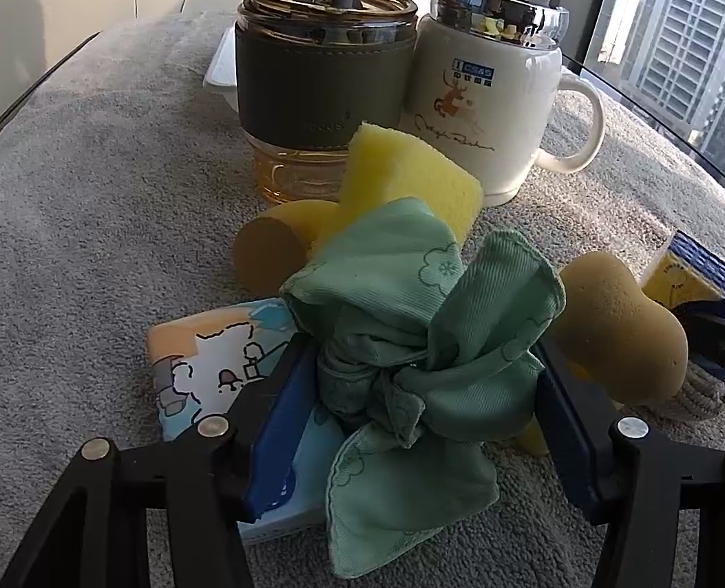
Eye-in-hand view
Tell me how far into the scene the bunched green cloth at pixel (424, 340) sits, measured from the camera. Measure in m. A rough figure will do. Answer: The camera is 0.10 meters from the bunched green cloth at pixel (424, 340).
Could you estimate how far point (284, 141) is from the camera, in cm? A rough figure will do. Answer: About 18 centimeters from the camera.
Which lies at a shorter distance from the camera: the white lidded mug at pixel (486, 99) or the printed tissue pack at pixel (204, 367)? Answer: The printed tissue pack is nearer.
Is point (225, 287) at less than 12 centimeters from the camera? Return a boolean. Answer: False
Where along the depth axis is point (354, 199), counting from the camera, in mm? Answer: It's roughly 132 millimeters from the lens.
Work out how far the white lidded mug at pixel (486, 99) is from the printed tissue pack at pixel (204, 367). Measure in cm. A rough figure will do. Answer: Around 17 centimeters, point to point.
